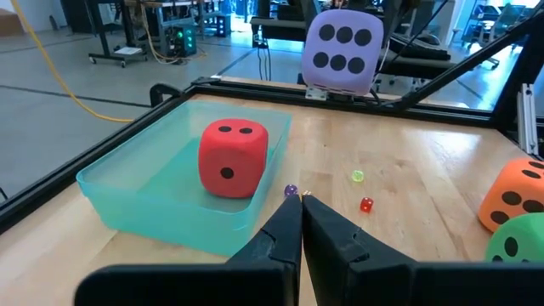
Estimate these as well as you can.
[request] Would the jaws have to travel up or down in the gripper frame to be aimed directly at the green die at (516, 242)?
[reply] In the tool frame, pointing straight at the green die at (516, 242) requires the gripper to move down.
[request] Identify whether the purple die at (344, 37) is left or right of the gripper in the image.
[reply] Right, judging by the image.
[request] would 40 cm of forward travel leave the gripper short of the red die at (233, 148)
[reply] no
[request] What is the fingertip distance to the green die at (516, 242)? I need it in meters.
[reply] The gap is 0.253 m.
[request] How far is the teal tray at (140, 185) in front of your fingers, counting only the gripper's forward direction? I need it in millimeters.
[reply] Roughly 238 mm ahead of the tips.
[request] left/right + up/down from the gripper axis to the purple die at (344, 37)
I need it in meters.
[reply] Move the gripper 0.065 m to the right and 0.075 m up.
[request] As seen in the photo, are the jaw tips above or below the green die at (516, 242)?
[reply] The jaw tips appear above the green die at (516, 242) in the photo.
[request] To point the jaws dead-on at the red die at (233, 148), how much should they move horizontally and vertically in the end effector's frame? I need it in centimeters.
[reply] In the gripper frame, pointing the fingers straight at the red die at (233, 148) calls for a shift of 5.7 cm to the left and 4.2 cm down.
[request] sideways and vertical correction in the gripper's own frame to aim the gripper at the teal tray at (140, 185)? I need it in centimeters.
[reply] The sideways and vertical offset from the gripper's axis to the teal tray at (140, 185) is 19.2 cm to the left and 10.9 cm down.
